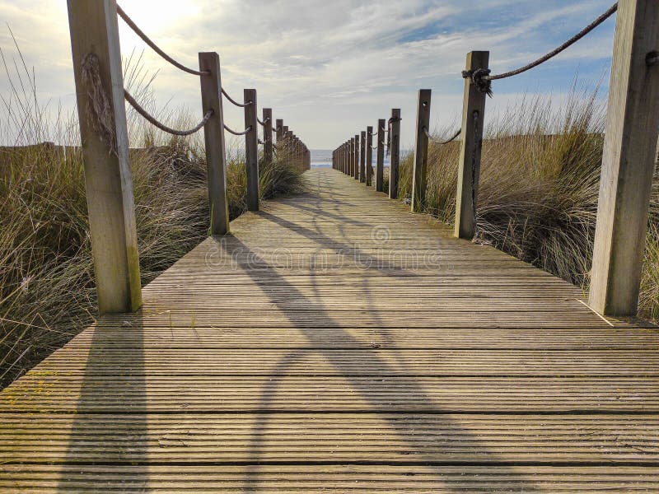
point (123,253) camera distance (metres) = 1.9
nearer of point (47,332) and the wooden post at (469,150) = point (47,332)
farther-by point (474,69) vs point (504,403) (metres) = 1.4
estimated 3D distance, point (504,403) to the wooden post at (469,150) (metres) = 1.8
